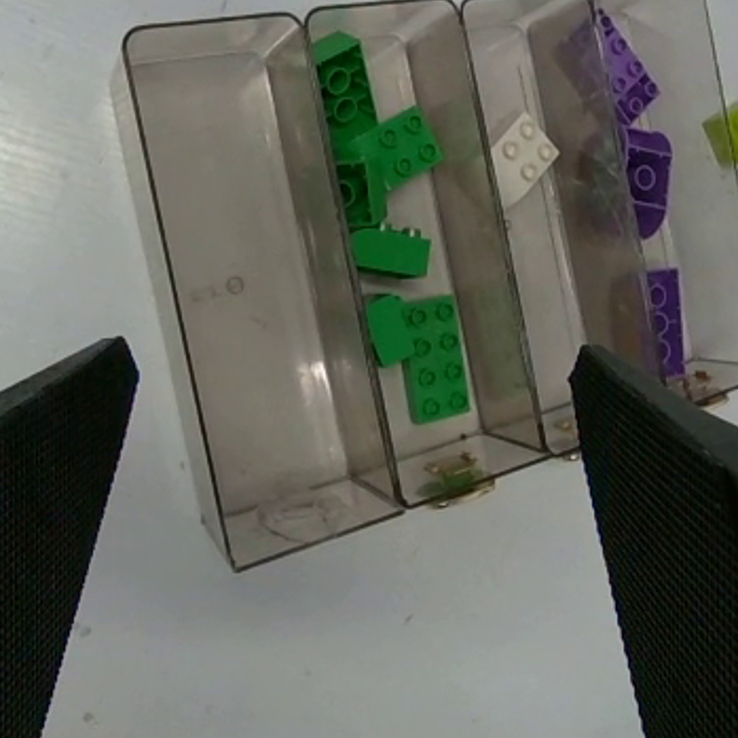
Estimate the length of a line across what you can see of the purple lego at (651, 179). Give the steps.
True size ≈ 5.6 cm
Opposite edges: (644, 131), (659, 230)
Size in pixels = √((659 − 644)² + (230 − 131)²) = 100 px
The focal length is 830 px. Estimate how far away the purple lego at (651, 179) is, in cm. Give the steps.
Depth = focal length × true size ÷ size in pixels = 830 × 5.6 ÷ 100 = 46.5 cm
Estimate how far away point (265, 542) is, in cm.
35.5
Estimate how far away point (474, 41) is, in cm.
46.2
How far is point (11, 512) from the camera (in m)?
0.10
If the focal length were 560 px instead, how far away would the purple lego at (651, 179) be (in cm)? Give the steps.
Depth = focal length × true size ÷ size in pixels = 560 × 5.6 ÷ 100 = 31.4 cm
